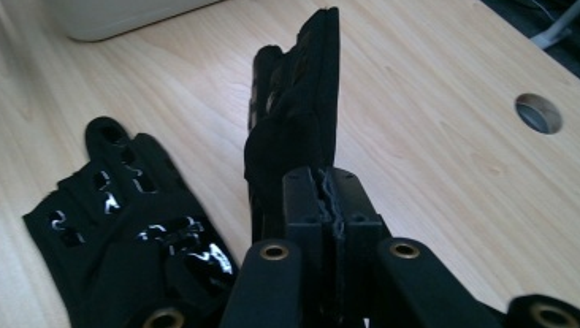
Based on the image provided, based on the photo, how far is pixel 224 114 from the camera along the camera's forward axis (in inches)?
11.33

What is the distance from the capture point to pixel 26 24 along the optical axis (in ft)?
0.985

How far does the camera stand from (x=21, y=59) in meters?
0.283

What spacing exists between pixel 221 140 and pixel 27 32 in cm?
19.7

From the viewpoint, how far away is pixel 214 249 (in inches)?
8.91

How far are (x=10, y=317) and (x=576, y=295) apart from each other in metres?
0.387

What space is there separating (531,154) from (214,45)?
31.1 cm

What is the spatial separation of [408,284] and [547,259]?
28.4 centimetres

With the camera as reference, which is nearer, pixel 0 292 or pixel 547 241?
pixel 0 292

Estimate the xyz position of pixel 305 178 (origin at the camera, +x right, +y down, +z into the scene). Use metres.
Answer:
(0.004, 0.004, 0.101)

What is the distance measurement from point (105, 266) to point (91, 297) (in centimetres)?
1.8

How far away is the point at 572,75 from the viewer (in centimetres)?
37.7

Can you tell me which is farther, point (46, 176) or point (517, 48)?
point (517, 48)

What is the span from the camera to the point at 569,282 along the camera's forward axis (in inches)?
10.39

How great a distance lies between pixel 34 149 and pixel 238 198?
0.153 m

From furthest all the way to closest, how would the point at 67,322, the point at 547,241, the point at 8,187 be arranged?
the point at 547,241 → the point at 8,187 → the point at 67,322

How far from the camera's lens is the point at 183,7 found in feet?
1.063

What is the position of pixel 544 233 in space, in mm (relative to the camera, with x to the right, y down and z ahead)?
(209, 57, 281)

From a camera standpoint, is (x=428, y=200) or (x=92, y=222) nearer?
(x=92, y=222)

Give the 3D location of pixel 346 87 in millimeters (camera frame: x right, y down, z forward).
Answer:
(52, -70, 322)

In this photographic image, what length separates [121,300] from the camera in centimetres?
19.9

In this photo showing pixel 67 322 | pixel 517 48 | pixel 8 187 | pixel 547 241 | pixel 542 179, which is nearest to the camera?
pixel 67 322

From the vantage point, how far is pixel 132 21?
0.998 feet
